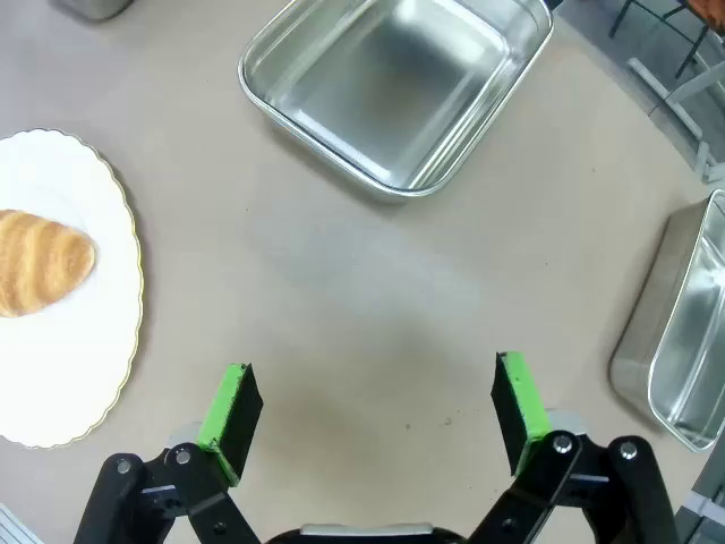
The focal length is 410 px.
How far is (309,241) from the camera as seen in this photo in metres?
0.243

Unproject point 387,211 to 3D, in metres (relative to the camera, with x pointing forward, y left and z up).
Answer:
(0.249, -0.015, 0.042)

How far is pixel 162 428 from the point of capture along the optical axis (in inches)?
9.05

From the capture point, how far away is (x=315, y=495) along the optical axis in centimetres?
23.8

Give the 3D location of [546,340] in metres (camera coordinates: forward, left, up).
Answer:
(0.257, -0.124, -0.041)

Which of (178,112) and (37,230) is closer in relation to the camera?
(37,230)

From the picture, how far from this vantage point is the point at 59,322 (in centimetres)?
21.7

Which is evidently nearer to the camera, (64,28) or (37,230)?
(37,230)

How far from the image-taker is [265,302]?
240 millimetres

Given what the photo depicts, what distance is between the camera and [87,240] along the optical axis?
0.681 feet

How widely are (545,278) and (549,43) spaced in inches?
7.47

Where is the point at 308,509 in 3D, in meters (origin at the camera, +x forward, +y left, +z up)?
(0.238, 0.036, -0.149)

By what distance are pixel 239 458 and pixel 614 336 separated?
0.888ft

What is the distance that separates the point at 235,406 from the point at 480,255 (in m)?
0.187

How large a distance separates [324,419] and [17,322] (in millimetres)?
228

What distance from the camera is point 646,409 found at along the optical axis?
22.4cm

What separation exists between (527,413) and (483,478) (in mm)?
183

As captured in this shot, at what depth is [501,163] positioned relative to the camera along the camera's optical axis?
0.846 feet

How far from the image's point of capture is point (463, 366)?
25.1cm

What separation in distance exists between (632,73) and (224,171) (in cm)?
178.0

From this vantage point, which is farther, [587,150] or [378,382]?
[587,150]
